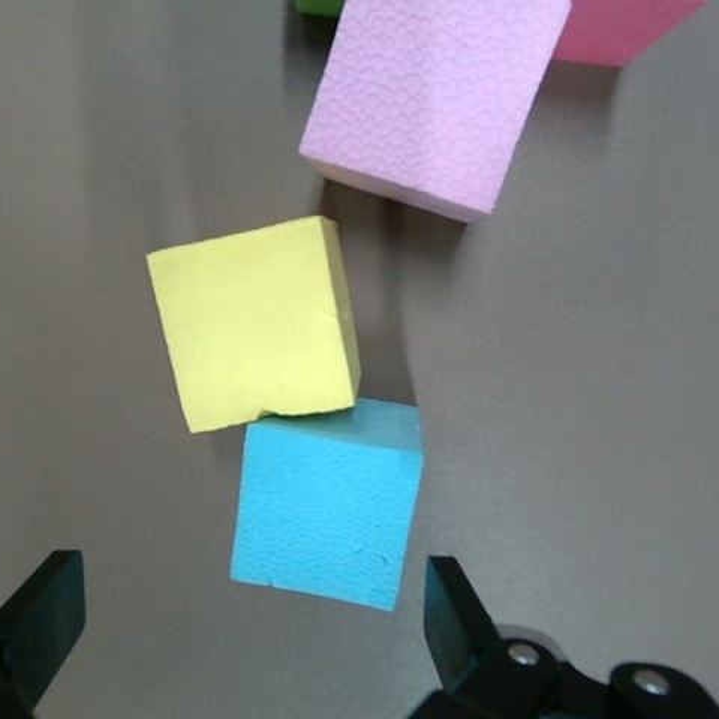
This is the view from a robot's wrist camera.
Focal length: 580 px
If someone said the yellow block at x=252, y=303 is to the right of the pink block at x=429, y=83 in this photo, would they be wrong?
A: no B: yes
B
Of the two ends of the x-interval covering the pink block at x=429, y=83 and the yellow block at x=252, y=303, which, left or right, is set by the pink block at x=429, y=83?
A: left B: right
B
